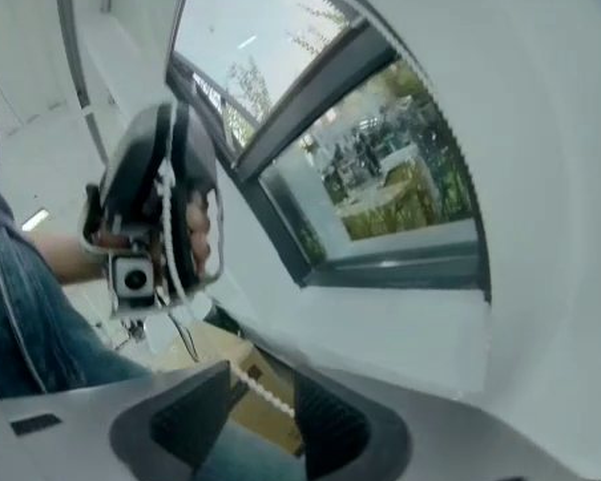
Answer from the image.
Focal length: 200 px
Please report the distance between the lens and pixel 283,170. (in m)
It's roughly 1.002 m from the lens.
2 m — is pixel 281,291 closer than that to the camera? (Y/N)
Y
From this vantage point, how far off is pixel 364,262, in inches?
About 32.6 in from the camera.
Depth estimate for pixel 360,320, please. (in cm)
Looks like 59.2 cm.
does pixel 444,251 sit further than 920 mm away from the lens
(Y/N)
N
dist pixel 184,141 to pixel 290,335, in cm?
Roughly 73.3 cm in a straight line.
